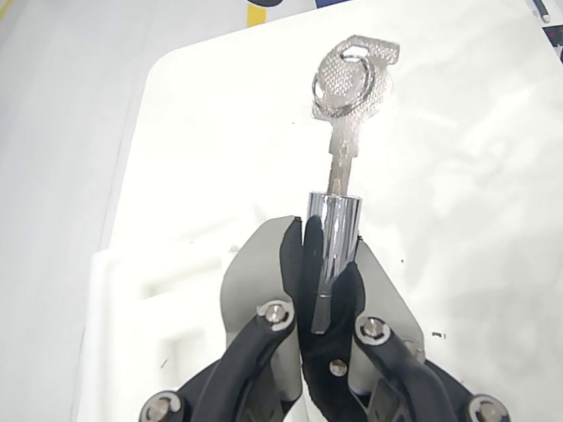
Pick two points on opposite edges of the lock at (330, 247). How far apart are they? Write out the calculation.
True span ≈ 4.8 cm
Edge pixels: (322, 333), (335, 194)
Span in the image = sqrt((335 - 322)^2 + (333 - 194)^2) = 140 px
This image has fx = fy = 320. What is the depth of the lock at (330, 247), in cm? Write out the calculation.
Depth = focal length * true span / span in the image = 320 * 4.8 / 140 = 11.0 cm
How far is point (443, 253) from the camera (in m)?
0.32
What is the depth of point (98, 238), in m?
1.24
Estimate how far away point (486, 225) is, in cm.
31.8
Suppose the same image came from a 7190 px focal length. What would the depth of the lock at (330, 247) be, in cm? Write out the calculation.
Depth = focal length * true span / span in the image = 7190 * 4.8 / 140 = 246.5 cm
